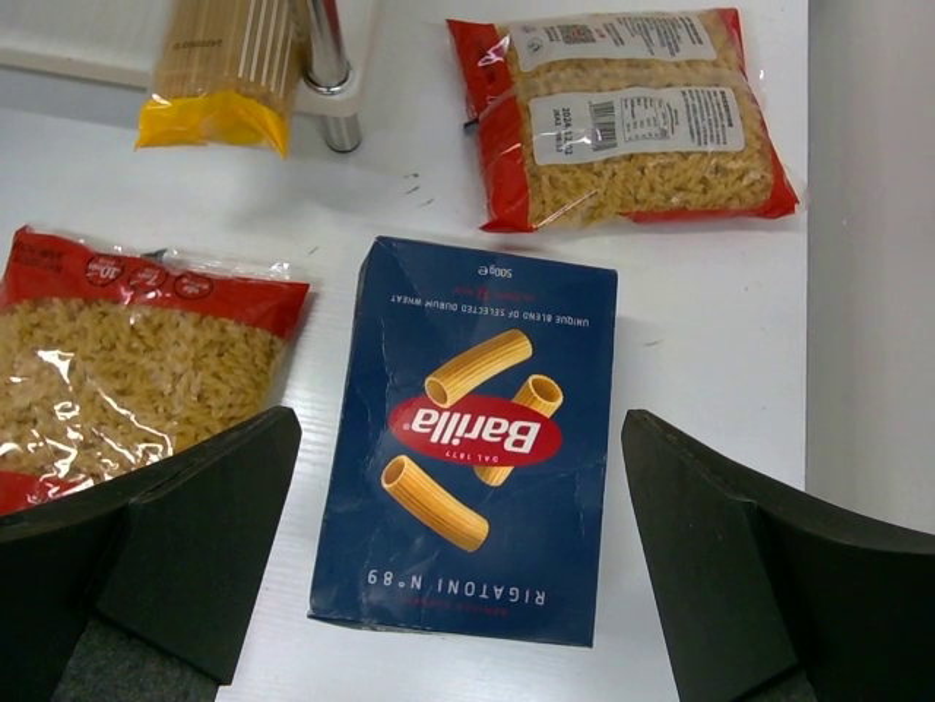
Left or right of the gripper: the metal leg @ (319, 72)?
=> Left
Is the yellow spaghetti bag @ (228, 69) still farther away than 0.13 m along the line the tool tip is pointing? Reply YES or NO.
=> YES
What is the remaining forward travel for the fingers to reach the metal leg @ (319, 72) in m?
=> 0.247 m
Which way to the yellow spaghetti bag @ (228, 69) from the tool tip, left or right?
=> Left
Estimate how much forward motion is left before the fingertips draw level with the dark blue pasta box @ (465, 505). (in m)
=> 0.044 m
